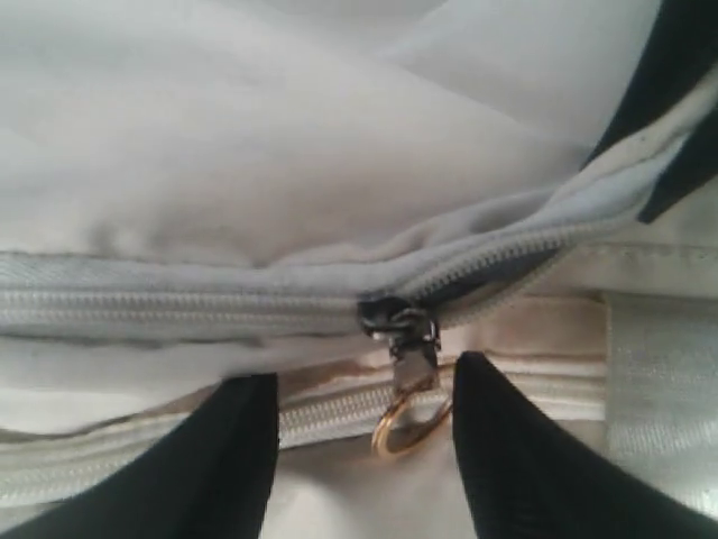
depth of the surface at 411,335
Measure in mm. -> 107 mm
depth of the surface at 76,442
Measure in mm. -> 114 mm
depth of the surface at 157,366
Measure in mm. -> 109 mm
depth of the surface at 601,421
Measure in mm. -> 126 mm
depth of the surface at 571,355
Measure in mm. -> 128 mm
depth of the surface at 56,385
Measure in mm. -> 108 mm
